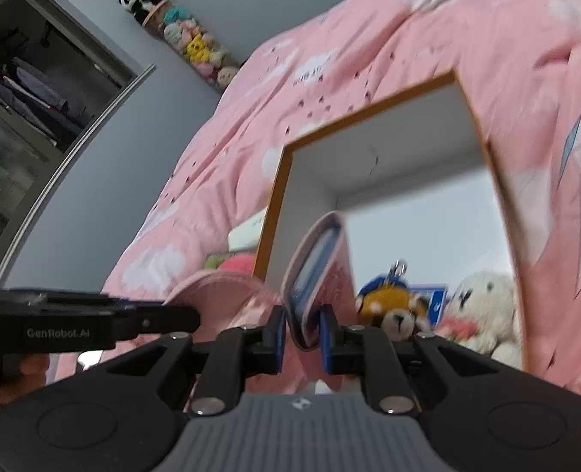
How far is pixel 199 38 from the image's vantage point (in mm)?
1902

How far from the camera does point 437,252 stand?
303 millimetres

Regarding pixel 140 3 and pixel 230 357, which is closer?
pixel 230 357

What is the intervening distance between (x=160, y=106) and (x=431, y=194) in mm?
1984

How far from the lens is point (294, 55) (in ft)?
2.68

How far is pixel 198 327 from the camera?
0.20 metres

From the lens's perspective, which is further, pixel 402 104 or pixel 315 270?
pixel 402 104

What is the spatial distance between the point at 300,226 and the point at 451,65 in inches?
11.59

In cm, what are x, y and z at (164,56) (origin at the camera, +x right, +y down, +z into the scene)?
(-91.7, -128.0, 192.8)

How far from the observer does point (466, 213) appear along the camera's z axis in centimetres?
29.9

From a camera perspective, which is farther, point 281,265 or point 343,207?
point 343,207

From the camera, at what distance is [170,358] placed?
0.250 ft

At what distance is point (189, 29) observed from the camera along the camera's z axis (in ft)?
6.04

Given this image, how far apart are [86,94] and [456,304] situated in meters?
2.79

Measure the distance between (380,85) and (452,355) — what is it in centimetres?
51.9

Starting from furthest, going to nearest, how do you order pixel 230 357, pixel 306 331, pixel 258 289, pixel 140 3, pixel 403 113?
pixel 140 3 → pixel 403 113 → pixel 258 289 → pixel 306 331 → pixel 230 357

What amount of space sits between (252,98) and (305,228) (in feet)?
2.00

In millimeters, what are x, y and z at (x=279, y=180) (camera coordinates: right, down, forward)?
(-13, -61, 356)

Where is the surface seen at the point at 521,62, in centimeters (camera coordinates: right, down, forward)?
(24.0, -18.3, 23.5)

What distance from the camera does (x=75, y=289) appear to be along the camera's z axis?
1.27m

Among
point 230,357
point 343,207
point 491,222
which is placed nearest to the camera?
point 230,357

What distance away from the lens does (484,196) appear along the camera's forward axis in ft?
0.95

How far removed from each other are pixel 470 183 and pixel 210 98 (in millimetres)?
2279
